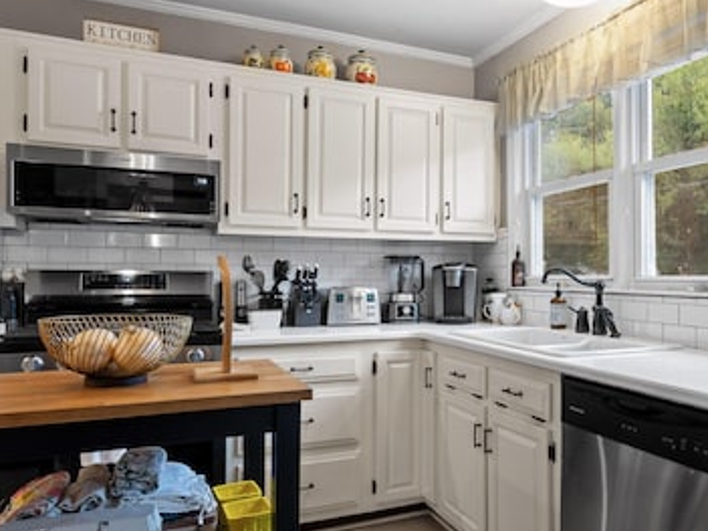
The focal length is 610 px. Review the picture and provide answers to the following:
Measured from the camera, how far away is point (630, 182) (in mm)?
2633

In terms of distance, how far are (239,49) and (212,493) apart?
8.51 feet

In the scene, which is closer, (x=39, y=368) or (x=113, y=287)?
(x=39, y=368)

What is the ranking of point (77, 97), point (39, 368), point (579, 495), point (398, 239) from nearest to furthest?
point (579, 495), point (39, 368), point (77, 97), point (398, 239)

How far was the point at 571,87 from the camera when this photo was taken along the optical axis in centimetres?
286

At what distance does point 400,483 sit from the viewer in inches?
119

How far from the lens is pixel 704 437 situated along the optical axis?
139 cm

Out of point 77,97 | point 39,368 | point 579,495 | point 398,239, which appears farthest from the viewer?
point 398,239

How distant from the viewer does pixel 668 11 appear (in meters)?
2.26

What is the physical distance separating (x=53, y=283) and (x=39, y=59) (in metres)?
1.02

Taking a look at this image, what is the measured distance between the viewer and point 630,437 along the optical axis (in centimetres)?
163

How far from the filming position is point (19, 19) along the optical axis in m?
3.19

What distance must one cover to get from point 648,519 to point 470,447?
103 cm

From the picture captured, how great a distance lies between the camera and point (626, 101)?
2647 millimetres

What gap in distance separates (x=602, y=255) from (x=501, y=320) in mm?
692

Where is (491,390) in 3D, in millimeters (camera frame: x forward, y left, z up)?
(2394, -559, -504)

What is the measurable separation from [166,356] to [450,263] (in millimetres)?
2656

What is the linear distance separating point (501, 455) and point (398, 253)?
66.7 inches

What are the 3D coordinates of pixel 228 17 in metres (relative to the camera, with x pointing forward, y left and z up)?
(3.45, 0.65, 1.33)

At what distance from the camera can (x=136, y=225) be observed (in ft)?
10.7

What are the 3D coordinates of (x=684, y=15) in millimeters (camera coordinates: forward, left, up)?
(2183, -1251, 945)

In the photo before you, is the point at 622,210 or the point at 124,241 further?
the point at 124,241

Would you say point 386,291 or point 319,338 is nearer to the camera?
point 319,338
